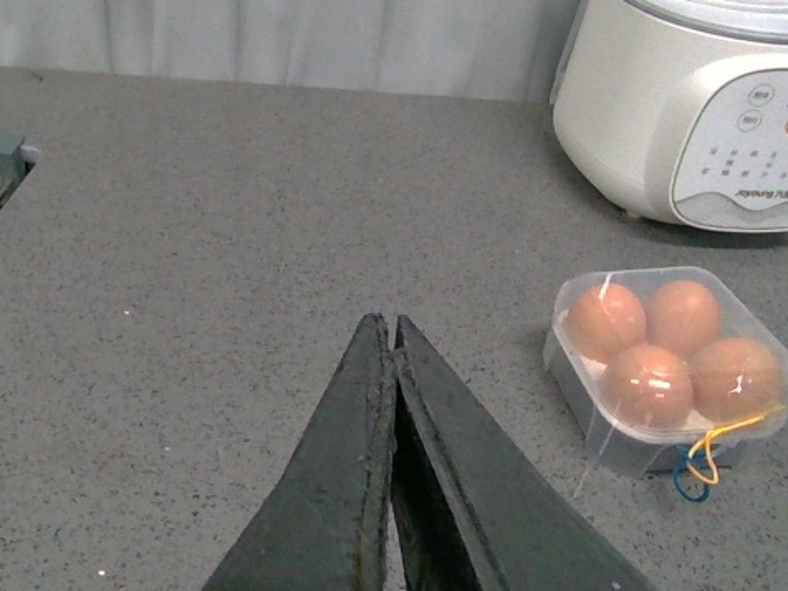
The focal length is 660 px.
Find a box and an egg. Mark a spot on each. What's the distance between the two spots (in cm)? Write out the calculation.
Box: pixel (730, 374), depth: about 31.6 cm
Egg: pixel (605, 320), depth: about 36.1 cm
Gap in the image plane: about 4.6 cm
Depth gap = 36.1 - 31.6 = 4.5 cm
Distance = sqrt(gap in the image plane^2 + depth gap^2) = sqrt(4.6^2 + 4.5^2) = 6.4 cm
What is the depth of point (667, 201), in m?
0.50
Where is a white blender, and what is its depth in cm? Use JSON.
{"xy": [701, 105], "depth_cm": 45.2}
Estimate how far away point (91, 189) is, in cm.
53.7
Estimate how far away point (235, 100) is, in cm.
70.5
